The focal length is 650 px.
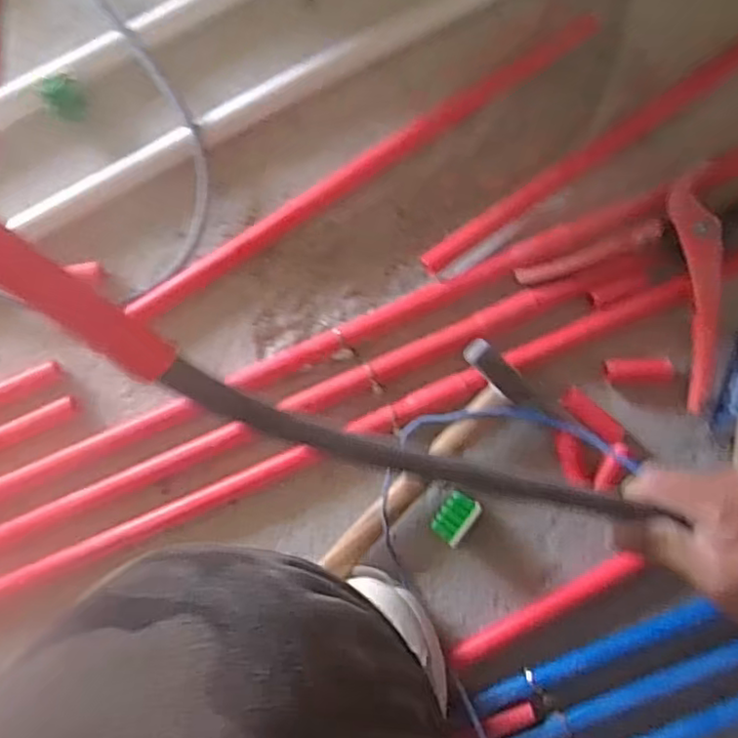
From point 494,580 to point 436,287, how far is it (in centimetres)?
27.2

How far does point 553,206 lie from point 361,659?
0.484 m

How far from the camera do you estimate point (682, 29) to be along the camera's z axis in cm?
59.9

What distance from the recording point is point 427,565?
0.591 m

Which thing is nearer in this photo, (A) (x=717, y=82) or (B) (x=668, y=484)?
(B) (x=668, y=484)

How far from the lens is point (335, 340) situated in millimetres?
594

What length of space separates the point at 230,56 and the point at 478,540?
51.0 centimetres

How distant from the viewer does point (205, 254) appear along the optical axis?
60.4 centimetres

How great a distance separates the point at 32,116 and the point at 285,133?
0.248m

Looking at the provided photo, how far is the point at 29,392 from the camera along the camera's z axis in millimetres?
602

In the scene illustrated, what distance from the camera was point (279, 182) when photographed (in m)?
0.612

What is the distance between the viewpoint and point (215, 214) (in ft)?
1.984

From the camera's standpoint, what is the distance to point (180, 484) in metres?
0.606

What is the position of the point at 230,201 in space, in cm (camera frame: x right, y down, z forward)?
(-12.9, -15.7, 60.7)

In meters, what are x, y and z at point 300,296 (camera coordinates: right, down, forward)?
(-0.065, -0.069, 0.612)

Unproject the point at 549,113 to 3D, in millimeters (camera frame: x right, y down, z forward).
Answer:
(171, -242, 616)

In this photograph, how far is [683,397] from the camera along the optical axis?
574mm

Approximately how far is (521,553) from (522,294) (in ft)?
0.769

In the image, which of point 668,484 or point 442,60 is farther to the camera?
point 442,60

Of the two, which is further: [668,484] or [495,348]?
[495,348]

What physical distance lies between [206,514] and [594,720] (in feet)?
1.298
